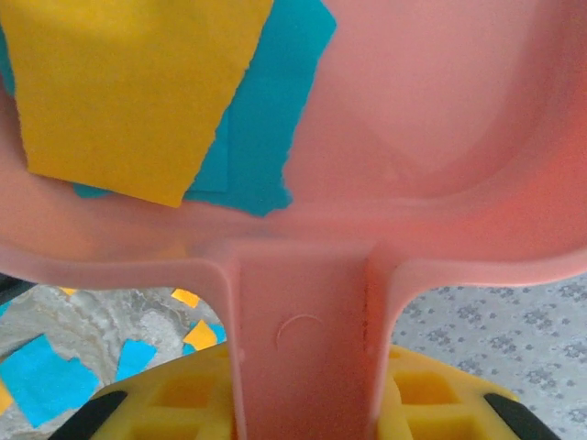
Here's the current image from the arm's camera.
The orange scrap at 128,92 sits 78 millimetres from the camera.
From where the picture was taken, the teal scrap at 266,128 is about 82 millimetres away.
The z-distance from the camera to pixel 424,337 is 828 millimetres.
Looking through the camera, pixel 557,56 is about 79 millimetres away.
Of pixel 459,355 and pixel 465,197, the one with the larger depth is pixel 459,355.
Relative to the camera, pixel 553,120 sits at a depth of 79 millimetres.
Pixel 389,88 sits 82 millimetres from the camera.
